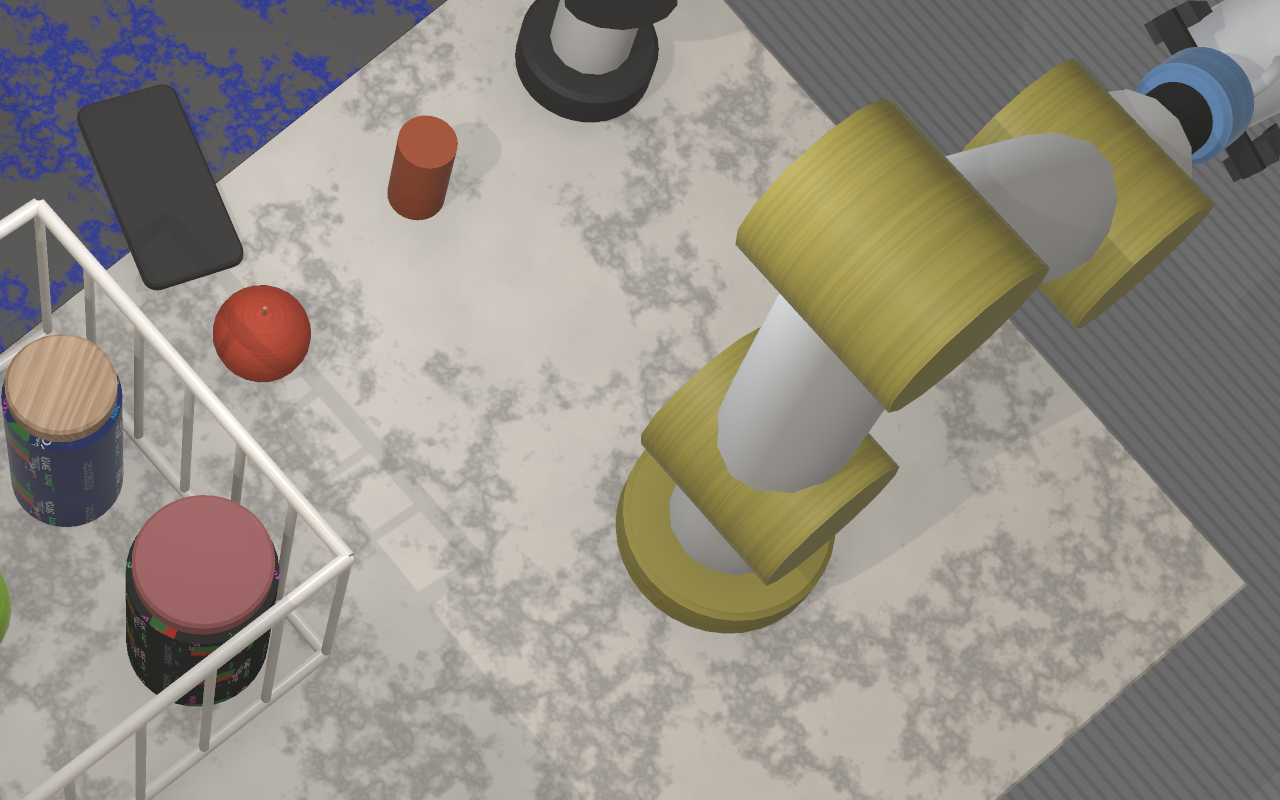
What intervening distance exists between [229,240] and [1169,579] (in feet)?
2.221

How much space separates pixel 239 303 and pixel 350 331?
0.093 metres

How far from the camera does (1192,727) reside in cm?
253.4

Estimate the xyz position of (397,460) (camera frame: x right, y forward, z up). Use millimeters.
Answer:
(-159, 1593, -40)

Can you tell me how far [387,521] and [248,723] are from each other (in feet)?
0.527

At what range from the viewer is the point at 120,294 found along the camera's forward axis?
4.587 ft

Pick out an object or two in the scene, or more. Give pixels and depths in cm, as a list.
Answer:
- jar (64, 430): 139.6 cm
- phone (160, 187): 162.8 cm

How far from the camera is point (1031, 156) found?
1325 mm

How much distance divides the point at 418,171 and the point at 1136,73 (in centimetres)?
146.2

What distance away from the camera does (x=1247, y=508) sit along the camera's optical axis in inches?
104.29

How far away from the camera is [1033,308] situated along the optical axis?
2698mm

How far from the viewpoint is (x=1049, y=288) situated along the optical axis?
1.420 metres

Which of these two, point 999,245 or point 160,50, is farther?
point 160,50

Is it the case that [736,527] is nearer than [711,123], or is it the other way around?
[736,527]

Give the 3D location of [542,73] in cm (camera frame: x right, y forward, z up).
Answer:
(-6.8, 169.0, 22.7)

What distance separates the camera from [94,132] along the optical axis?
1.634 metres

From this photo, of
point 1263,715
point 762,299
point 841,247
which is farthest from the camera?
point 1263,715

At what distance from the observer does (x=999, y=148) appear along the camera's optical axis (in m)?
1.323
